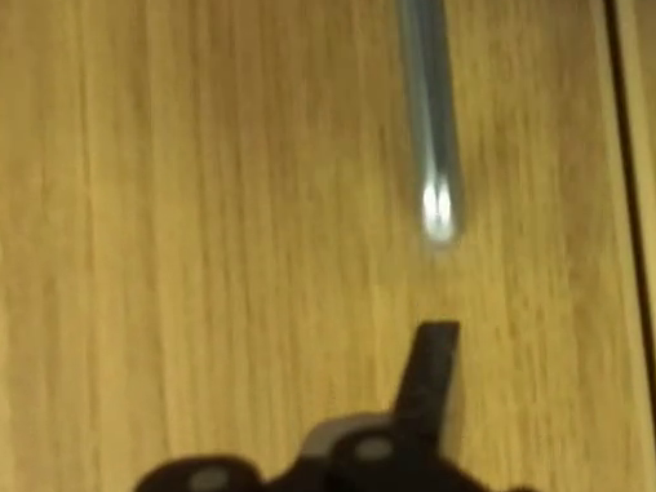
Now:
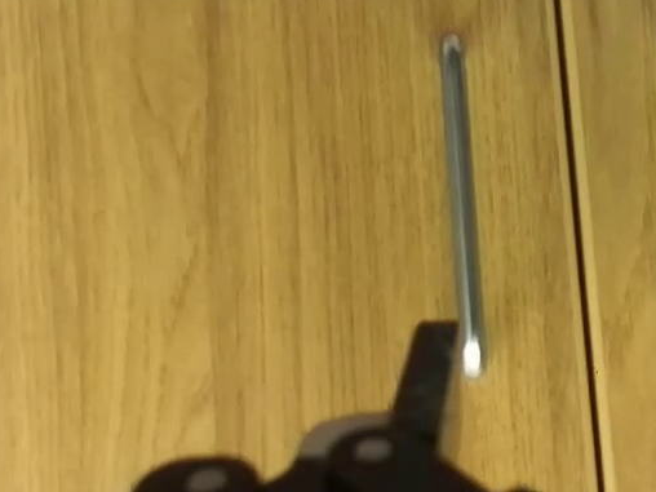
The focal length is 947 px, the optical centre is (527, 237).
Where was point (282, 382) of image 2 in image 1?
[121, 265]
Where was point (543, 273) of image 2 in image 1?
[555, 80]
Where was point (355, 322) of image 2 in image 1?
[244, 163]
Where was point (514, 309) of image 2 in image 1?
[510, 140]
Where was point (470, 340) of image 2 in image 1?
[435, 180]
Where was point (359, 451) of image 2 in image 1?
on the gripper
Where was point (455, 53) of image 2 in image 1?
out of view
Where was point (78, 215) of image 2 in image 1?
out of view
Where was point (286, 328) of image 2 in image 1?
[126, 175]
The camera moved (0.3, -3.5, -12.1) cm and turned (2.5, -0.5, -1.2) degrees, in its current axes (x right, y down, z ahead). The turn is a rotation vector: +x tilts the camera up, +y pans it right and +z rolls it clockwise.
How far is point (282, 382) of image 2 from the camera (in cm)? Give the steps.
Match in image 1: (121, 265)
Lens distortion: small
With the camera's turn undone = (121, 265) rotated by (-2.5, 0.5, 1.2) degrees = (129, 298)
Disparity in x = 129 − 282 = -153 px
Pixels from centre = 129 − 527 = -398 px
Depth = (focal length × move right − pixels from centre × move ahead) / disparity = (947 × 0.3 − (-398) × (-12.1)) / (-153) = (284.1 − 4815.8) / (-153) = -4531.7 / (-153) = 29.6 cm
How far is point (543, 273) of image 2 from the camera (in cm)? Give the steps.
Match in image 1: (555, 80)
Lens distortion: small
With the camera's turn undone = (555, 80) rotated by (-2.5, 0.5, 1.2) degrees = (566, 123)
Disparity in y = 123 − 273 = -150 px
Pixels from centre = 123 − 237 = -114 px
Depth = (focal length × move down − pixels from centre × move ahead) / disparity = (947 × (-3.5) − (-114) × (-12.1)) / (-150) = (-3314.5 − 1379.4) / (-150) = -4693.9 / (-150) = 31.3 cm
